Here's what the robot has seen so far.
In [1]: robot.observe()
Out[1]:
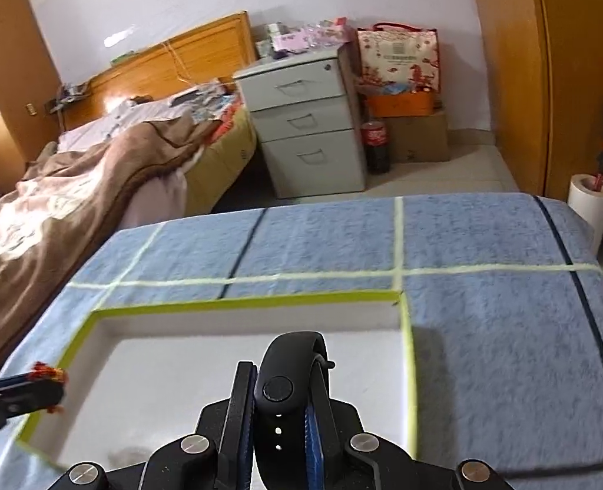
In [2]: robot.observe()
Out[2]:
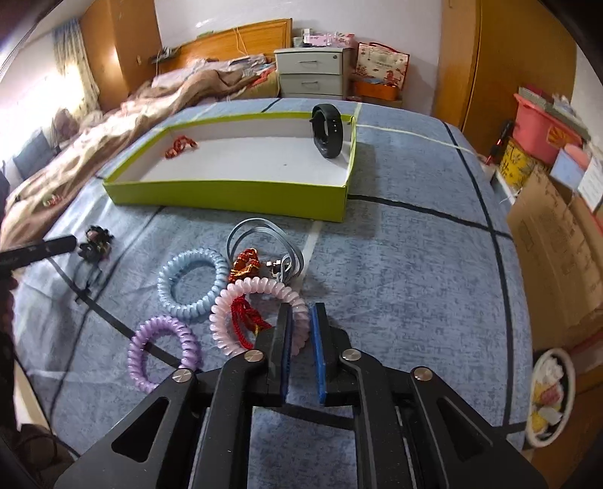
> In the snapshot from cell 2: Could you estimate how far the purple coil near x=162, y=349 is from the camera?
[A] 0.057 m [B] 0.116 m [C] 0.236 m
[B]
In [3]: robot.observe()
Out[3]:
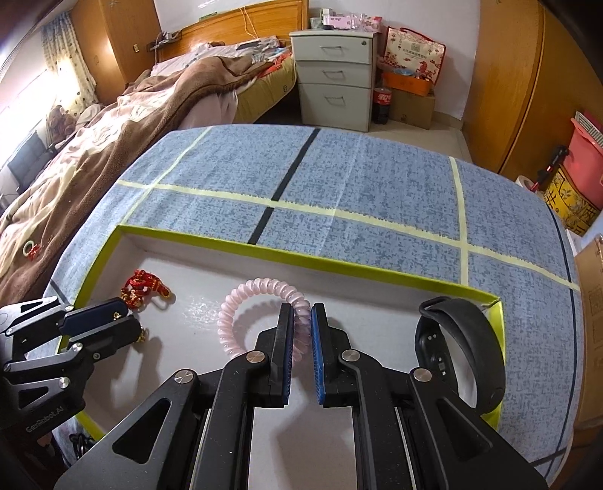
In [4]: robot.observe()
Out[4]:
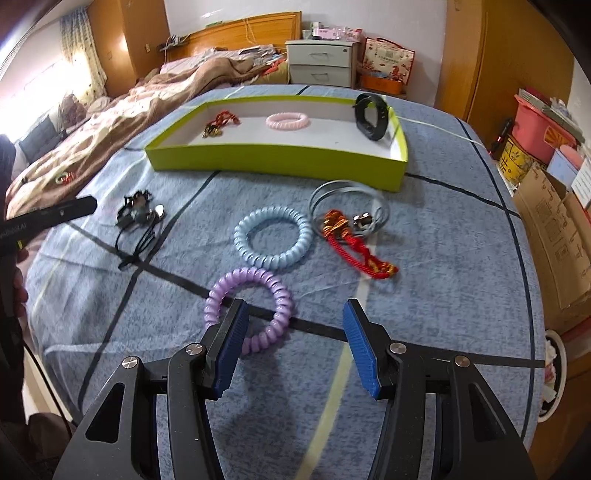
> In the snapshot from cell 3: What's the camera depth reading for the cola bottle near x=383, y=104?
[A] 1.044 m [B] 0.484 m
[A]
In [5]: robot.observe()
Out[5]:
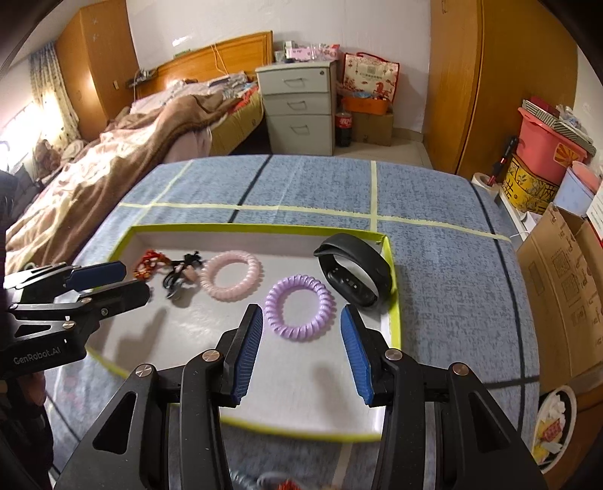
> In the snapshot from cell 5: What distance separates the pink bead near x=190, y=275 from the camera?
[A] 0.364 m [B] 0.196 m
[B]
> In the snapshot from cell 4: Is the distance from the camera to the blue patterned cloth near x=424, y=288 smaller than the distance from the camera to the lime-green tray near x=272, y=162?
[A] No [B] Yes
[B]
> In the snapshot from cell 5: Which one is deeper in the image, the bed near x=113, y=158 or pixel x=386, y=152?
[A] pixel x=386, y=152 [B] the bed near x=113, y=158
[A]
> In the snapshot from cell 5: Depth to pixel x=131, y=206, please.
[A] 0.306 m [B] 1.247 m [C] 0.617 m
[A]
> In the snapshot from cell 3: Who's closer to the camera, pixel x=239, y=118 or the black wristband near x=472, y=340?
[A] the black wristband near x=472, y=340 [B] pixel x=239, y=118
[A]
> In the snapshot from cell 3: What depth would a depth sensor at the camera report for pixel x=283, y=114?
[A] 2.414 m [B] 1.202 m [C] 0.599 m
[B]
